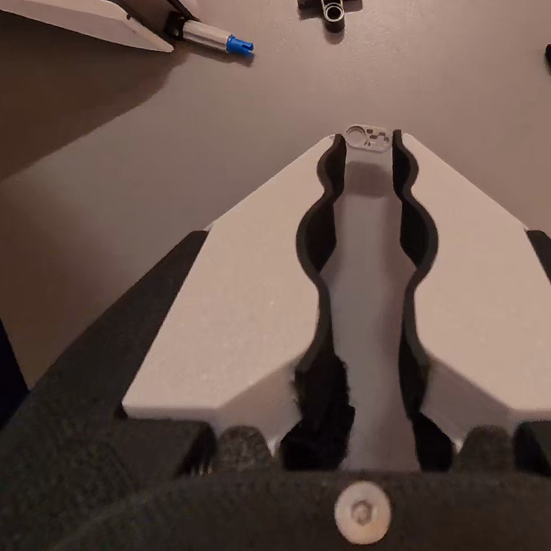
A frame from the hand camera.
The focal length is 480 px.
### Taking depth into account, what's the distance between the black cross-shaped pin connector at (331, 2) and the small light-grey two-hole connector at (368, 137)? Roughly is fine.
2 inches

### How far into the scene is the small light-grey two-hole connector at (368, 137), counting from the camera? Roughly is fine.
6 inches

### How far back from the lens is the black cross-shaped pin connector at (331, 2)? Roughly is fine.
6 inches

